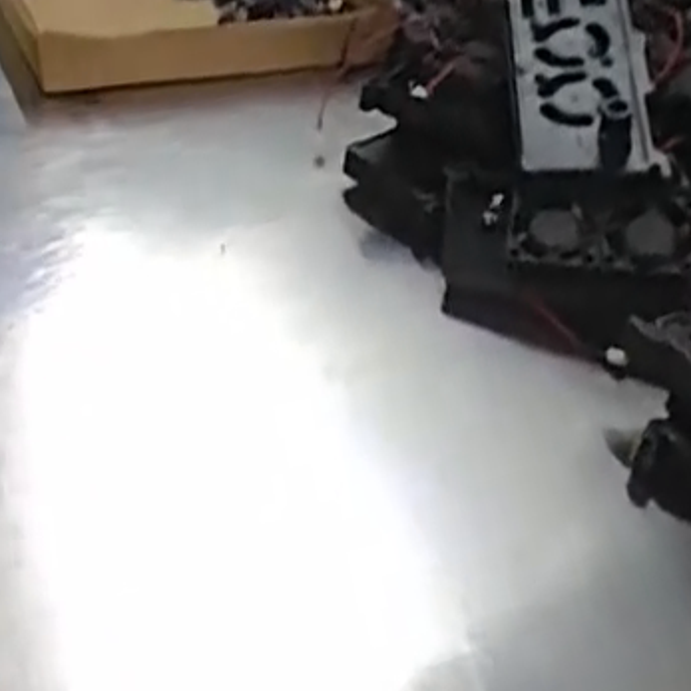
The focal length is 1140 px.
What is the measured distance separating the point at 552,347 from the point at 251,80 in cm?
26.4

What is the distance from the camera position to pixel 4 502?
39.8cm

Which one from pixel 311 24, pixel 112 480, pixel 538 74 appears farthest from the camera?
pixel 311 24

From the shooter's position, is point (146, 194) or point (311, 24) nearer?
point (146, 194)

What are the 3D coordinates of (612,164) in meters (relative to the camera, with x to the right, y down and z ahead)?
(0.122, -0.083, 0.535)

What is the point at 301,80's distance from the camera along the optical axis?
685mm

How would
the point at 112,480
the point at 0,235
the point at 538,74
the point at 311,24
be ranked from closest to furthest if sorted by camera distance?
the point at 112,480 < the point at 0,235 < the point at 538,74 < the point at 311,24

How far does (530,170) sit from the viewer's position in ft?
1.77

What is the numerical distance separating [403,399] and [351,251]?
0.10m

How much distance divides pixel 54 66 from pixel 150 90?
0.06 meters

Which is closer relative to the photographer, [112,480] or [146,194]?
[112,480]

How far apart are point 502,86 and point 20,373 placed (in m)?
0.29

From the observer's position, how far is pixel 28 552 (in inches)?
15.61

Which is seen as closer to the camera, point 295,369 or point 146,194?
point 295,369

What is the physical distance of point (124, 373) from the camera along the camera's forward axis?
473mm

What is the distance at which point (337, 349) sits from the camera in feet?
1.69

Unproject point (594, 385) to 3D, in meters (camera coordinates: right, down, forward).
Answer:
(0.108, 0.017, 0.514)

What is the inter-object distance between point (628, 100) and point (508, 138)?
0.187 ft

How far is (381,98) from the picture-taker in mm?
582

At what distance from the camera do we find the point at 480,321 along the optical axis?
53.1 cm

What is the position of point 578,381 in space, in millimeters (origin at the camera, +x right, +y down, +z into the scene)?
(102, 15, 516)

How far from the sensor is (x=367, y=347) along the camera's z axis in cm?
52.1

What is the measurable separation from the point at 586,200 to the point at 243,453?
197 millimetres
